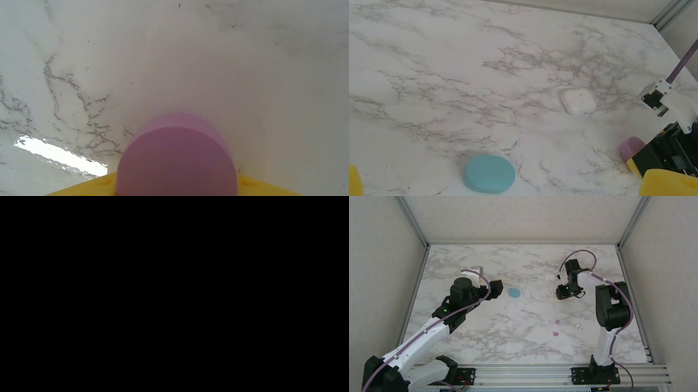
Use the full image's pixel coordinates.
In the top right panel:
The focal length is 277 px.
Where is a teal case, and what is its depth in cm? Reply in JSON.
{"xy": [489, 173], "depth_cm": 31.2}
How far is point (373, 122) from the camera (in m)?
0.325
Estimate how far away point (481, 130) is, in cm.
37.2
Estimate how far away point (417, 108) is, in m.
0.358
